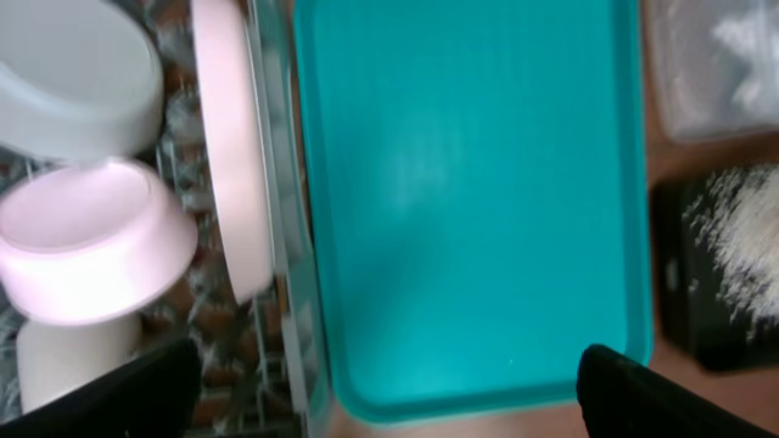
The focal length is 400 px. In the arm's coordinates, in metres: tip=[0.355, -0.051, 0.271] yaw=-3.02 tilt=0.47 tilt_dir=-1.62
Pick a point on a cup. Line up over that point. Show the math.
Cup: at (55, 365)
Going straight down, the gripper lands at: (364, 258)
Offset right in the image ~ -0.196 m
Offset up in the image ~ -0.060 m
Image right, in the arm's axes = (cos(yaw), sin(yaw)) = (cos(-3.02), sin(-3.02)) = (-0.993, -0.121)
Image up, in the arm's axes = (-sin(yaw), cos(yaw)) = (0.121, -0.993)
Move = offset right * image right + offset up * image up = -0.196 * (-0.993, -0.121) + (-0.060) * (0.121, -0.993) = (0.187, 0.083) m
Goal = tip + move = (0.355, -0.051) + (0.187, 0.083) = (0.542, 0.032) m
Distance to move = sqrt(0.187**2 + 0.083**2) = 0.205 m
Lined up to begin with (within 0.02 m)? 0.205 >= 0.02, so no
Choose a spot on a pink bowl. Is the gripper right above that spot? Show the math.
Pink bowl: at (91, 250)
Going straight down, the gripper lands at: (364, 258)
Offset right in the image ~ -0.160 m
Offset up in the image ~ 0.016 m
Image right, in the arm's axes = (cos(yaw), sin(yaw)) = (cos(-3.02), sin(-3.02)) = (-0.993, -0.121)
Image up, in the arm's axes = (-sin(yaw), cos(yaw)) = (0.121, -0.993)
Move = offset right * image right + offset up * image up = -0.160 * (-0.993, -0.121) + 0.016 * (0.121, -0.993) = (0.161, 0.003) m
Goal = tip + move = (0.355, -0.051) + (0.161, 0.003) = (0.516, -0.048) m
Distance to move = sqrt(0.161**2 + 0.003**2) = 0.161 m
Lined up (within 0.02 m)? 0.161 >= 0.02, so no
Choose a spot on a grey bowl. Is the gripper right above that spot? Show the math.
Grey bowl: at (73, 73)
Going straight down, the gripper lands at: (364, 258)
Offset right in the image ~ -0.179 m
Offset up in the image ~ 0.121 m
Image right, in the arm's axes = (cos(yaw), sin(yaw)) = (cos(-3.02), sin(-3.02)) = (-0.993, -0.121)
Image up, in the arm's axes = (-sin(yaw), cos(yaw)) = (0.121, -0.993)
Move = offset right * image right + offset up * image up = -0.179 * (-0.993, -0.121) + 0.121 * (0.121, -0.993) = (0.192, -0.098) m
Goal = tip + move = (0.355, -0.051) + (0.192, -0.098) = (0.547, -0.149) m
Distance to move = sqrt(0.192**2 + (-0.098)**2) = 0.216 m
Lined up (within 0.02 m)? 0.216 >= 0.02, so no
